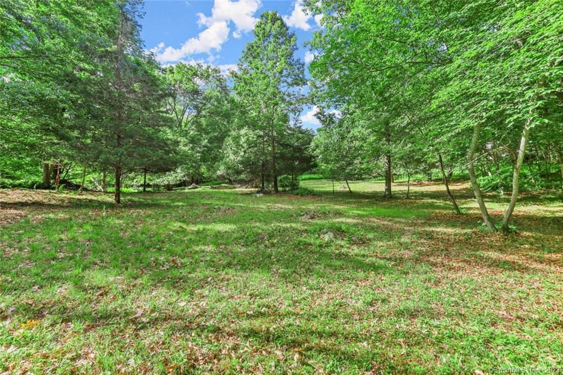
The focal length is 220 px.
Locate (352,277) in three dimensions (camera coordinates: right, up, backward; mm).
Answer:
(1717, -2168, -5336)

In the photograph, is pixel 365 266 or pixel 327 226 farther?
pixel 327 226

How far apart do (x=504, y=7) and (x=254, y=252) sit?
8547 millimetres

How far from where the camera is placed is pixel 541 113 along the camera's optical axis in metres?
7.63

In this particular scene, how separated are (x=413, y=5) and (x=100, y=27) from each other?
578 inches

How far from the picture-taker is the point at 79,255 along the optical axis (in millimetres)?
5500

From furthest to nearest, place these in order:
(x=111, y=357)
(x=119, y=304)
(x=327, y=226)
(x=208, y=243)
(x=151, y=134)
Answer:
(x=151, y=134) → (x=327, y=226) → (x=208, y=243) → (x=119, y=304) → (x=111, y=357)

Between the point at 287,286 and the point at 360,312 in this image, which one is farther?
the point at 287,286

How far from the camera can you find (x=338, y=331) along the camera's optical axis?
3535 millimetres

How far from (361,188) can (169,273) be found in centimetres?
2308

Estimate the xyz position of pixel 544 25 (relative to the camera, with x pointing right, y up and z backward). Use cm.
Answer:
(503, 310, -423)

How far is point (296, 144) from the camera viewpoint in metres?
21.3

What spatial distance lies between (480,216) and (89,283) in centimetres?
1426

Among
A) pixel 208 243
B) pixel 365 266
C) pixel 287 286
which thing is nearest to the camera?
pixel 287 286

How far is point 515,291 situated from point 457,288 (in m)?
1.08

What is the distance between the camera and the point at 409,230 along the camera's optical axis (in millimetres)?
8742

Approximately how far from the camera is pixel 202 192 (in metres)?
20.6

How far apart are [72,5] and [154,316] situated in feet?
45.0

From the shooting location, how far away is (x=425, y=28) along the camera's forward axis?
255 inches

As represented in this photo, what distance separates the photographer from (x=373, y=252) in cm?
684

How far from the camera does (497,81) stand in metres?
4.78

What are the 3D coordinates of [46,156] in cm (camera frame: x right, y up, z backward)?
(-1159, 151, -1091)

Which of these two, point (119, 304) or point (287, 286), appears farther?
point (287, 286)
